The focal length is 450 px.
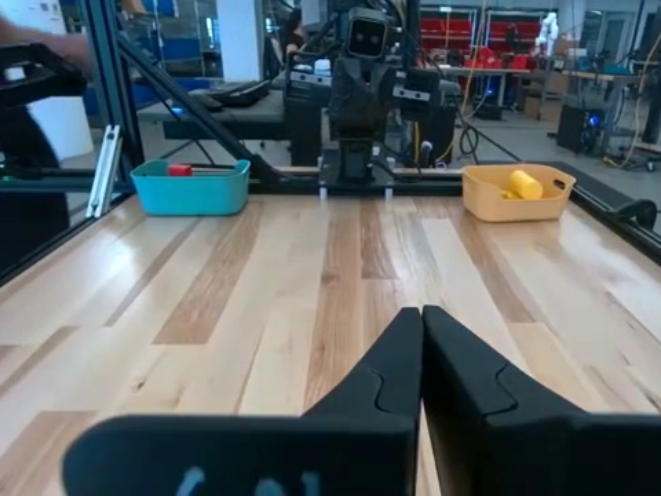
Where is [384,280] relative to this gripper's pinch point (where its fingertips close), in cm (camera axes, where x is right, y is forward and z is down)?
(3.7, 36.9, 1.5)

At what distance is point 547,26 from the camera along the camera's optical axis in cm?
428.9

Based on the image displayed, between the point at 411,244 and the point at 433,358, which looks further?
the point at 411,244

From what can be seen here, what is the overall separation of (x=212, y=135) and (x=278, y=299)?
376 millimetres

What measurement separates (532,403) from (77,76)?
0.822 metres

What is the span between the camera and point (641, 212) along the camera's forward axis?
58.9 centimetres

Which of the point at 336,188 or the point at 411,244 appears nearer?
the point at 411,244

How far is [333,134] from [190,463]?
70.6 centimetres

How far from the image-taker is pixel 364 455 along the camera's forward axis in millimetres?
34

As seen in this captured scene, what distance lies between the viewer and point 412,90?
1.819 ft

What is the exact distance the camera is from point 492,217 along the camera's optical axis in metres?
0.620

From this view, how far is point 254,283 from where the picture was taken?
478 millimetres

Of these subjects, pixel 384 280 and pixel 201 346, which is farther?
pixel 384 280

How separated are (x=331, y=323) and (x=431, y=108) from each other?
1.039 feet

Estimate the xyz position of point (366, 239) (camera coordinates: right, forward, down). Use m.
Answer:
(0.049, 0.578, -0.011)

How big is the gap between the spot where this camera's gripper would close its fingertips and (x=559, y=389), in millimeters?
271

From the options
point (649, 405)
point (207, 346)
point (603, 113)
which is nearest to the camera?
point (649, 405)

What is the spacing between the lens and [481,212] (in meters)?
0.627

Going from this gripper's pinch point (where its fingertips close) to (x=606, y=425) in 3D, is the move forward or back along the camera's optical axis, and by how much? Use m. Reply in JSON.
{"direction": "back", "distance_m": 0.075}

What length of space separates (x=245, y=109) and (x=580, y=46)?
4458 mm

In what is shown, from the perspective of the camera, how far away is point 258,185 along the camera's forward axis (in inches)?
29.45

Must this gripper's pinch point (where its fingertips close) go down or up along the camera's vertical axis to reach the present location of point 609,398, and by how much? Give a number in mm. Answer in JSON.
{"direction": "down", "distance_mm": 91}

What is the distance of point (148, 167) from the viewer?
2.268 ft

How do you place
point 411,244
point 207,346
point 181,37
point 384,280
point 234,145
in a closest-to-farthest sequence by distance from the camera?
1. point 207,346
2. point 384,280
3. point 411,244
4. point 234,145
5. point 181,37

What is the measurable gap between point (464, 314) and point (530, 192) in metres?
0.301

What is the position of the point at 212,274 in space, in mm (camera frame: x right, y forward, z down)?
(-125, 496, 29)

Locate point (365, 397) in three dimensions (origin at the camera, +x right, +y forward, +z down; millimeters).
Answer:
(5, 63, 21)
